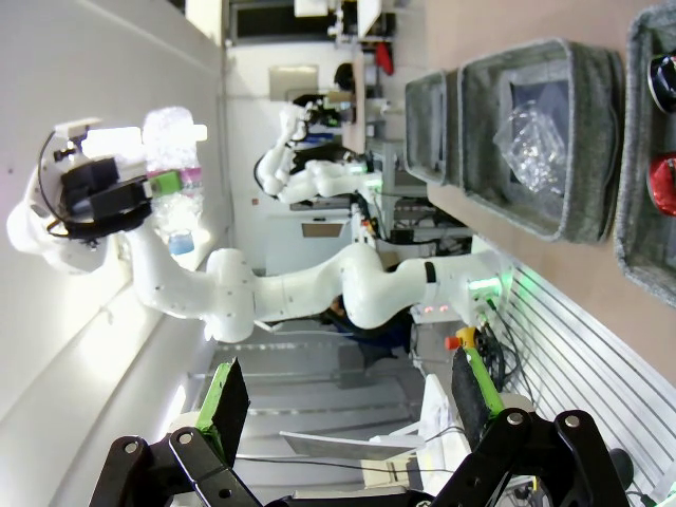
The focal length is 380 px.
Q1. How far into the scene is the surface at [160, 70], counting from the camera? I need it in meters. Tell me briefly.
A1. 2.91 metres from the camera.

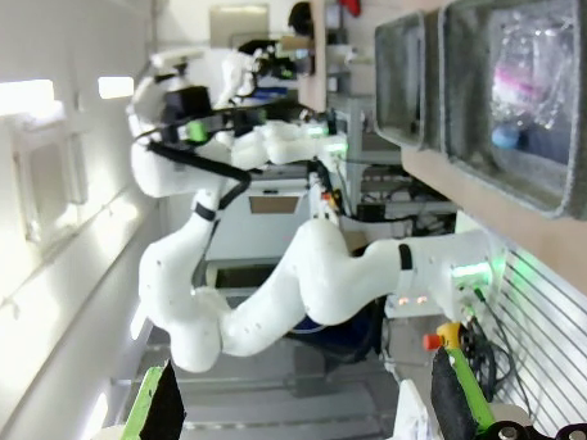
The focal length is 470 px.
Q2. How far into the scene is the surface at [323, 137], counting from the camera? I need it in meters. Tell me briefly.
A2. 2.27 metres from the camera.

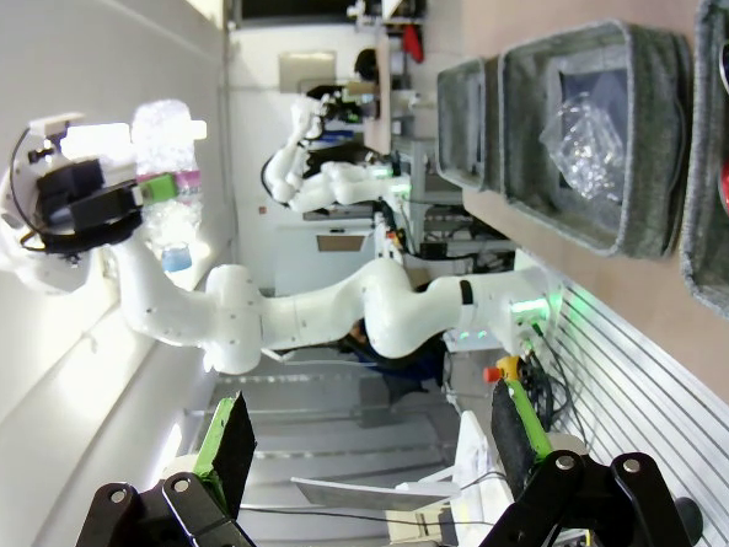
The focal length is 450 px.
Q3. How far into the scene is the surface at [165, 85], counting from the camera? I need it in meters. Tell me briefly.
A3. 3.21 metres from the camera.

